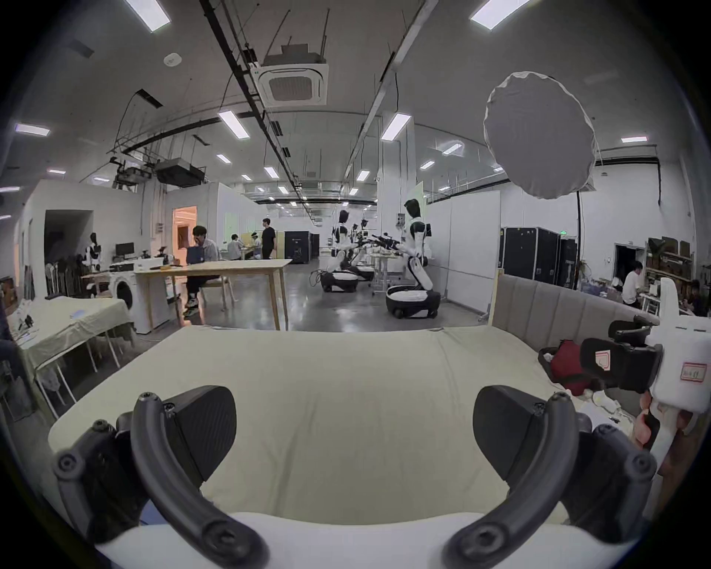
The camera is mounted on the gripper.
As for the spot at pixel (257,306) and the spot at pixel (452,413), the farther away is the spot at pixel (257,306).
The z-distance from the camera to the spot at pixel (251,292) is 392 centimetres.
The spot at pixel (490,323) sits 123 centimetres from the camera.
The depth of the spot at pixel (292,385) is 67 centimetres.
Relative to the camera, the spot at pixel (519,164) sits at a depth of 98 centimetres.
